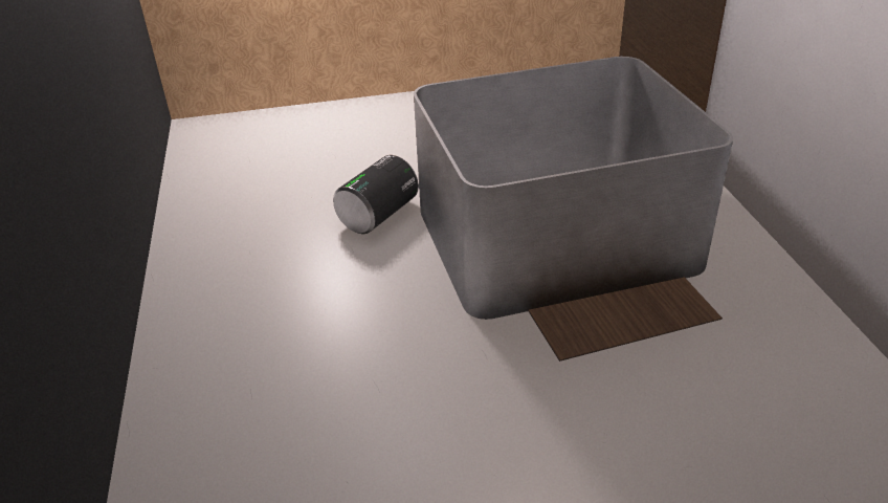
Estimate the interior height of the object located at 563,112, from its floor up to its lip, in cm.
18.3 cm

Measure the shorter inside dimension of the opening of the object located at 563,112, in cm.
26.7 cm

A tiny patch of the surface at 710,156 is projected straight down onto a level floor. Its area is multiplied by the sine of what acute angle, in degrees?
0 deg

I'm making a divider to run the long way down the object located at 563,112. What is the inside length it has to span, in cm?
32.0 cm

